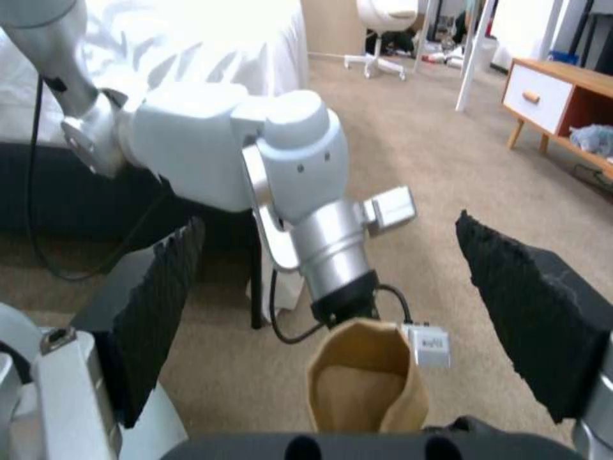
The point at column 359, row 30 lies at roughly 3.4 m from the camera.
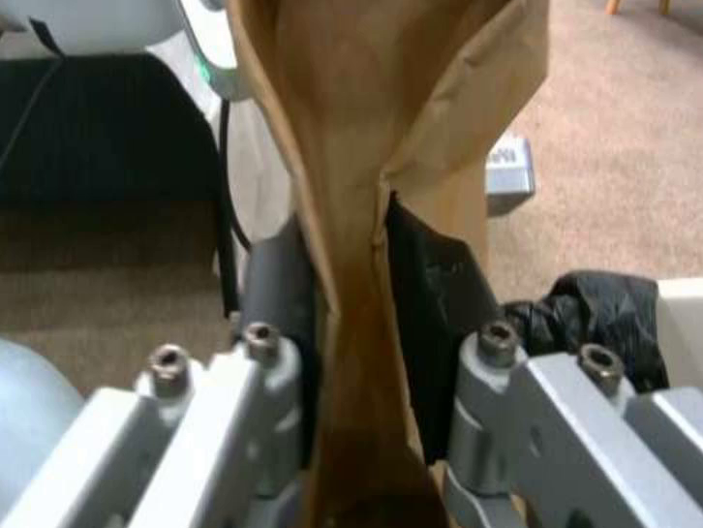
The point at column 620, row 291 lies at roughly 0.2 m from the camera.
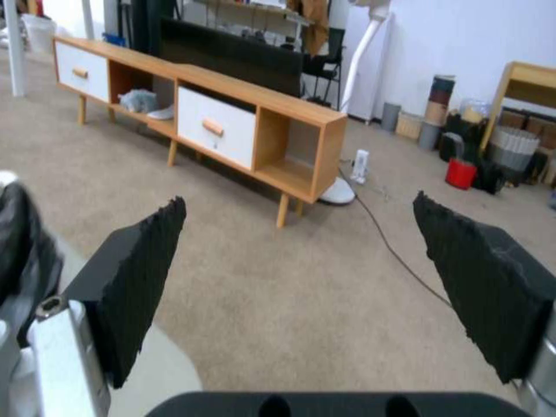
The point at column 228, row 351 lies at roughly 0.7 m from the camera.
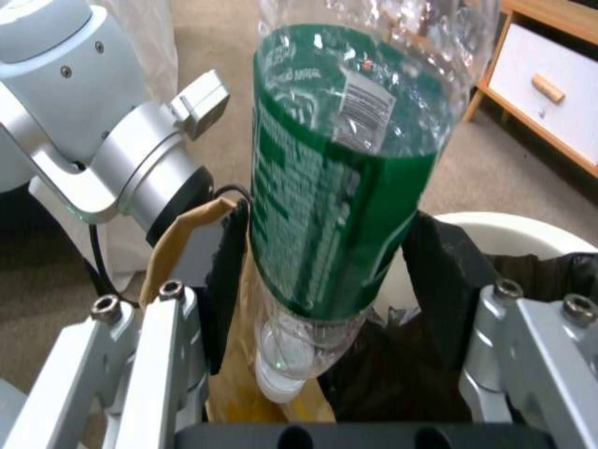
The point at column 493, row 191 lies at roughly 1.1 m from the camera.
